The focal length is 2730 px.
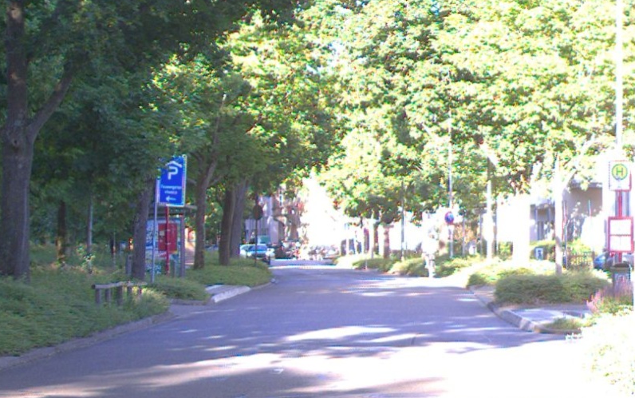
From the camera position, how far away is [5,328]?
36.6 metres

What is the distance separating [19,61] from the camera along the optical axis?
52.1 m

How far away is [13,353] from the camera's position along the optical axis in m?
34.7

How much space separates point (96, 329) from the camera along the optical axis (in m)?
42.3
